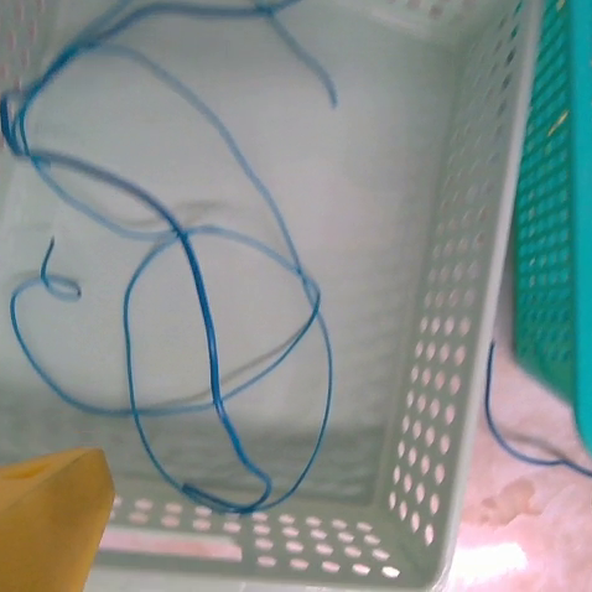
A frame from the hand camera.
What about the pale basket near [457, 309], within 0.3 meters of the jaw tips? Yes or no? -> yes
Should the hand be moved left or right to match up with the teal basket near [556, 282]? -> right
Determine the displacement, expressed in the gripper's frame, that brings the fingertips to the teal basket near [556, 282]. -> right by 0.108 meters, then down by 0.034 meters, then forward by 0.168 meters
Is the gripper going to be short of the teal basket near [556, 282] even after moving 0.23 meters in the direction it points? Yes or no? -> no
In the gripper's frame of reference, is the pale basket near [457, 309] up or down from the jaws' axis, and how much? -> down by 0.045 meters
